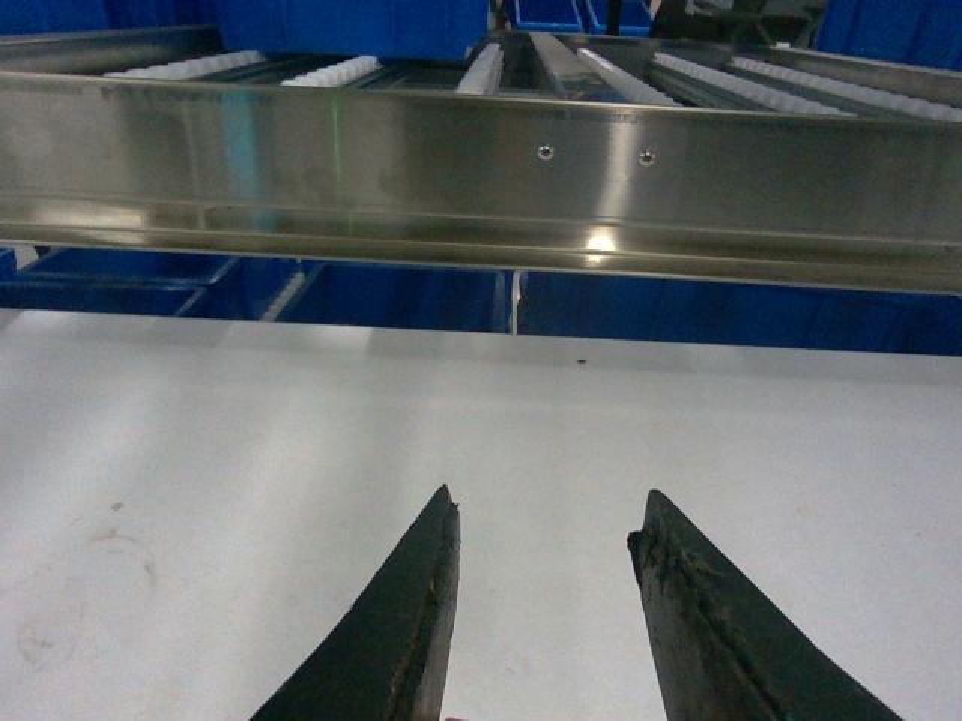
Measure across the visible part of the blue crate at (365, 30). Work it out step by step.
Actual size ≈ 33.5 cm
Edge pixels: (221, 30), (486, 30)
Size in the image = 486 - 221 = 265 px
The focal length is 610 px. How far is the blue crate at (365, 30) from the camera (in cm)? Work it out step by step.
Distance = focal length · actual size / size in the image = 610 · 33.5 / 265 = 77.1 cm
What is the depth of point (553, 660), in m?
0.278
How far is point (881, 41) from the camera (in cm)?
95.1
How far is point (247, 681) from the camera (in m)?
0.268
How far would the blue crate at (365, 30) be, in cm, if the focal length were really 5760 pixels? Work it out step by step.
Distance = focal length · actual size / size in the image = 5760 · 33.5 / 265 = 728.2 cm
